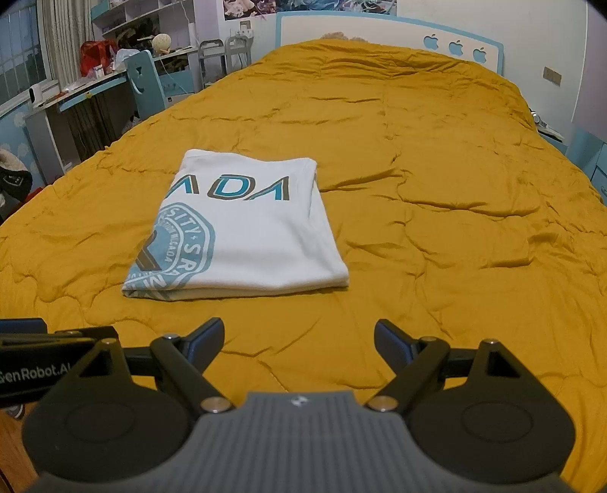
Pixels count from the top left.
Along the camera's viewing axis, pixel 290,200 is 35.5 centimeters out.
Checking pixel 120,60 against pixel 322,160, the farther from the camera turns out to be pixel 120,60.
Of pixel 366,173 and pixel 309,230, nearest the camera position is pixel 309,230.
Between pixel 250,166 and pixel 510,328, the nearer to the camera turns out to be pixel 510,328.
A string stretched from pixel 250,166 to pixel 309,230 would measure 21.6 centimeters.
